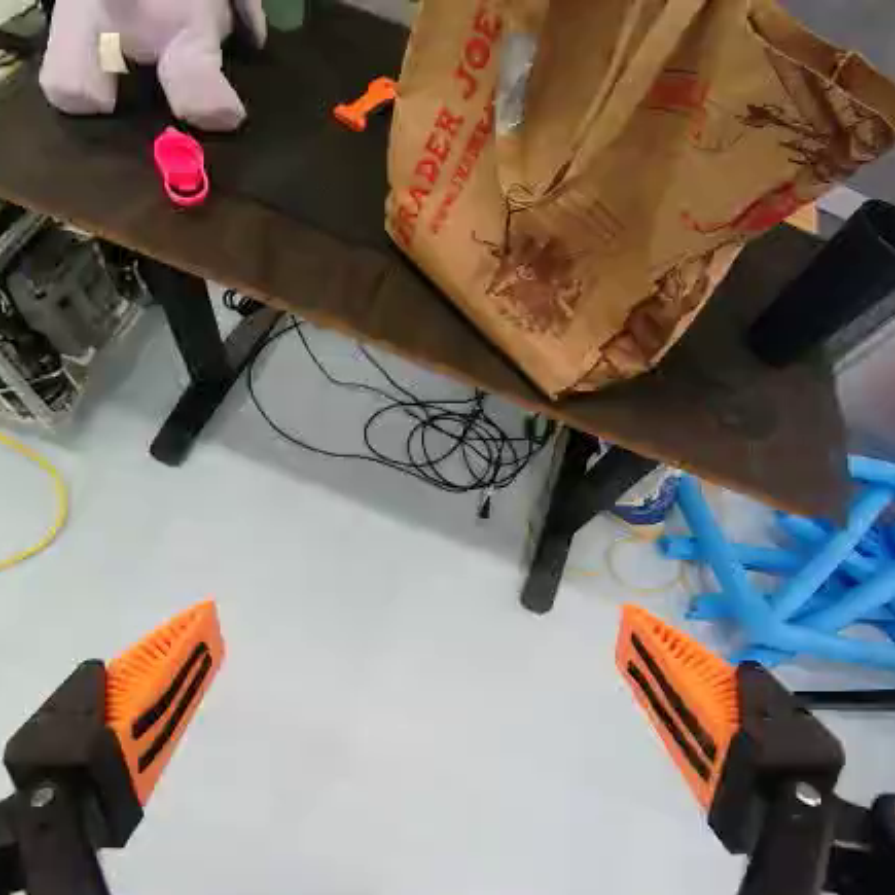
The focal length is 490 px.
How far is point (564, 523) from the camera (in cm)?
108.1
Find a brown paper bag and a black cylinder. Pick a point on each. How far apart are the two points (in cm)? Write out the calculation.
Brown paper bag: at (581, 196), depth ≈ 40.3 cm
Black cylinder: at (883, 245), depth ≈ 44.6 cm
Gap across the image ≈ 29.9 cm
Depth gap = 44.6 - 40.3 = 4.3 cm
Total distance = √(gap across the image² + depth gap²) = √(29.9² + 4.3²) = 30.2 cm
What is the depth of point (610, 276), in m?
0.44
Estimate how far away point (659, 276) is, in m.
0.39
